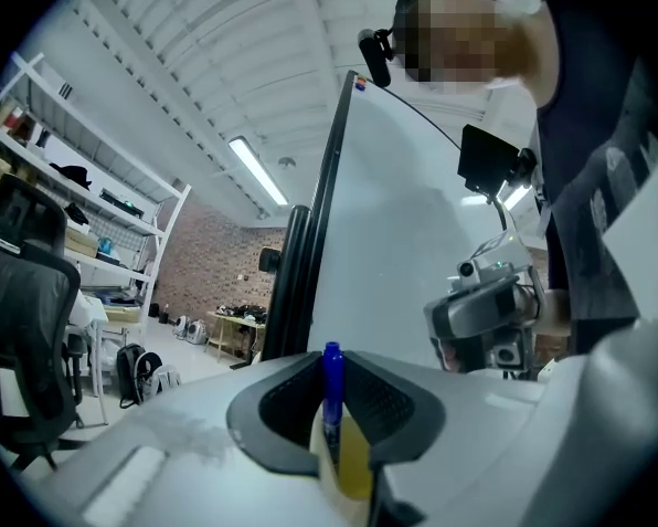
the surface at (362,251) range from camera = 19.7 cm
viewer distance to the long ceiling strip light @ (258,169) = 162.3 cm
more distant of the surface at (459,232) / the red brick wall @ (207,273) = The red brick wall @ (207,273)
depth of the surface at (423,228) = 25.9 cm
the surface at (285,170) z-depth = 211.0 cm
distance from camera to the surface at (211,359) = 219.5 cm
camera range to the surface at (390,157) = 26.6 cm
